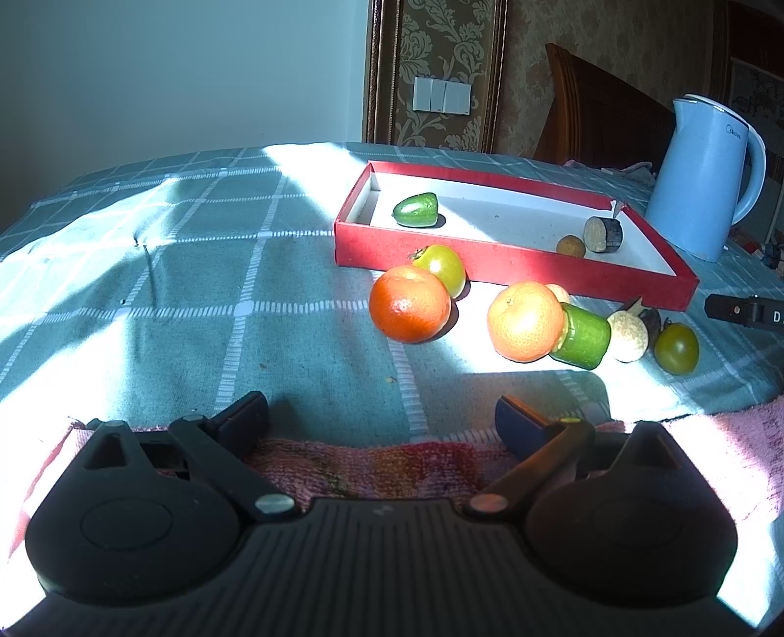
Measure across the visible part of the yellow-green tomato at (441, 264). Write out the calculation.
True size ≈ 3.5 cm
Endpoints: (422, 248), (464, 284)
Apparent size = sqrt((464 - 422)^2 + (284 - 248)^2) = 55 px
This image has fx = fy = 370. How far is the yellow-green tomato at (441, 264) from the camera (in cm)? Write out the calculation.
Distance from the camera = focal length * true size / apparent size = 370 * 3.5 / 55 = 23.5 cm
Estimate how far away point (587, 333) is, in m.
0.18
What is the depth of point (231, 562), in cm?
4.3
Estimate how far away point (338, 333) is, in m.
0.20
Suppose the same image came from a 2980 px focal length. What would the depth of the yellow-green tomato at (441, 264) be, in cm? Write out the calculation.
Distance from the camera = focal length * true size / apparent size = 2980 * 3.5 / 55 = 189.6 cm
